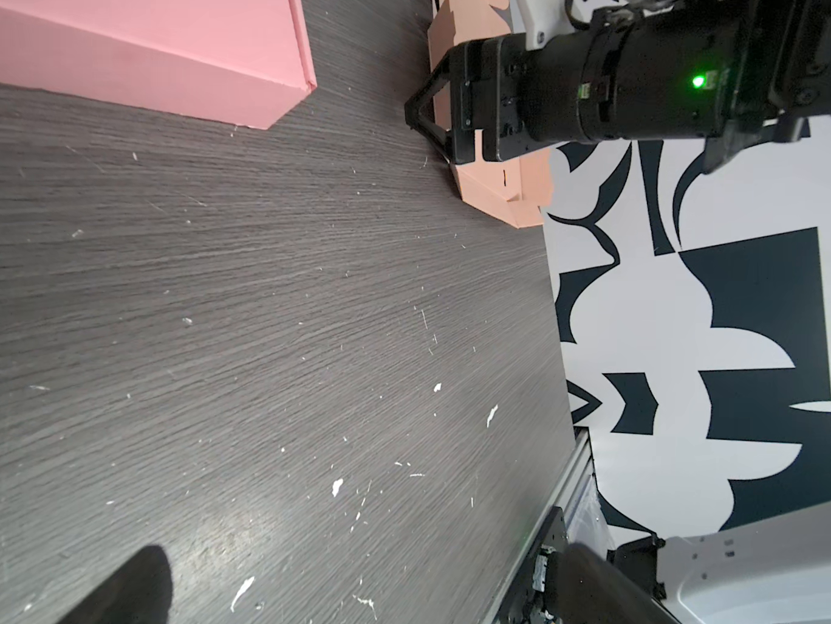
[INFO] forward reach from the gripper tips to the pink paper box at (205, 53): 13 cm
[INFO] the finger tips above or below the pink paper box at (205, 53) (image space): below
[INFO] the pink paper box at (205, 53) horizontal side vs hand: left
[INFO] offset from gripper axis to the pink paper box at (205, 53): 6 cm left, then 11 cm up
